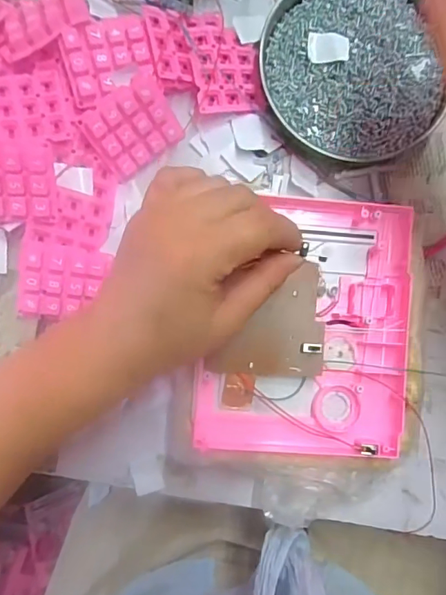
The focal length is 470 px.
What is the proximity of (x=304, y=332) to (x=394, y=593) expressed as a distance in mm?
239

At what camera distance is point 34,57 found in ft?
1.127

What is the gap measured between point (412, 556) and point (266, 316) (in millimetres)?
247

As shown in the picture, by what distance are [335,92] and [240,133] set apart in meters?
0.076

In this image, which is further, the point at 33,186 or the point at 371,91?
the point at 371,91

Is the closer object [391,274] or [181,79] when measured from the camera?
[391,274]

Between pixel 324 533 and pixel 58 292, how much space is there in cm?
28.7

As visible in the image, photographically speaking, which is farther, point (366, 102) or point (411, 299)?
point (366, 102)

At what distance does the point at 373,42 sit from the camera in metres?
0.350

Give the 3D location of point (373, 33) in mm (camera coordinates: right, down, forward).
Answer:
(108, -188, 350)

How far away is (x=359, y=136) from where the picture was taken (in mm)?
346

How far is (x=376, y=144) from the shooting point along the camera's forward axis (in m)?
0.342

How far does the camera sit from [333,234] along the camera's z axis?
32.1 cm

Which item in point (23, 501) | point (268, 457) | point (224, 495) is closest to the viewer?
point (268, 457)

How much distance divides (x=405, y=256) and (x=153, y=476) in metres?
0.227

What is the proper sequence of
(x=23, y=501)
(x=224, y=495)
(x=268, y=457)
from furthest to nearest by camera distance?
(x=23, y=501) → (x=224, y=495) → (x=268, y=457)

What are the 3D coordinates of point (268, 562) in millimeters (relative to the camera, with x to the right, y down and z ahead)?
(29, 166, 283)

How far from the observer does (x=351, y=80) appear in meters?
0.353

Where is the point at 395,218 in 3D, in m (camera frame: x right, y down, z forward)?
(0.113, -0.051, 0.309)

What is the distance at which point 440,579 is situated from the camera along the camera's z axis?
1.246 ft

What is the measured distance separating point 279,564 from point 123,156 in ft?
0.954

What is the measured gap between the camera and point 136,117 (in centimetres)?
33.3

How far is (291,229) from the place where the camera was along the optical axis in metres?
0.242
